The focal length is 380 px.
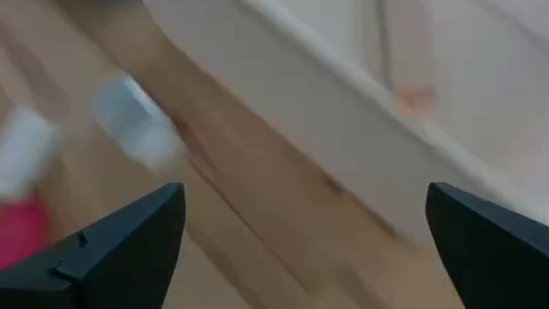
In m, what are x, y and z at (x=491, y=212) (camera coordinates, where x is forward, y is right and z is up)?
(0.084, 0.048, -0.013)

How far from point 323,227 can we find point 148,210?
0.291m

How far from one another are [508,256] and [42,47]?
450 millimetres

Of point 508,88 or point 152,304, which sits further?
point 508,88

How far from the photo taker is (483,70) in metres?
0.388

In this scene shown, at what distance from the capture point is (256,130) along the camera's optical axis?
1.254 feet

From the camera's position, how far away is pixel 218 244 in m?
0.354

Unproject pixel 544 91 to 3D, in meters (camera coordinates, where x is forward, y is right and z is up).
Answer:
(0.381, 0.275, 0.064)

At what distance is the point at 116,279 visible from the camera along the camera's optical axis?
0.070 meters

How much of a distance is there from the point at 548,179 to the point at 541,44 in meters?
0.135

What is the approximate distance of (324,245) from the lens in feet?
1.173

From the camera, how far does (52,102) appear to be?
38.2cm

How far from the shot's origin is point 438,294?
0.351 m

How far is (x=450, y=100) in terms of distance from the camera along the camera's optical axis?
38.0 centimetres

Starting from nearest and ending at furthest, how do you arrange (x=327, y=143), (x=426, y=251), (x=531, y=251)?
(x=531, y=251)
(x=327, y=143)
(x=426, y=251)

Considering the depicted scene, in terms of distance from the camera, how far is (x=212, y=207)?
36.2 centimetres

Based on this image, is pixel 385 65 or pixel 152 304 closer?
pixel 152 304

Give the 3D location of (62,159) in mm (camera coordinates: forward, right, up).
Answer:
(368, -202, -4)

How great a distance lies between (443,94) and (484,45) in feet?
0.244

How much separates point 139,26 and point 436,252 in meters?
0.376

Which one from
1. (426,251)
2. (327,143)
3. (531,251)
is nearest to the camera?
(531,251)

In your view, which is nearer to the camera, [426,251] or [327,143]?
[327,143]

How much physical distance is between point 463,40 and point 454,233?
36.7 centimetres
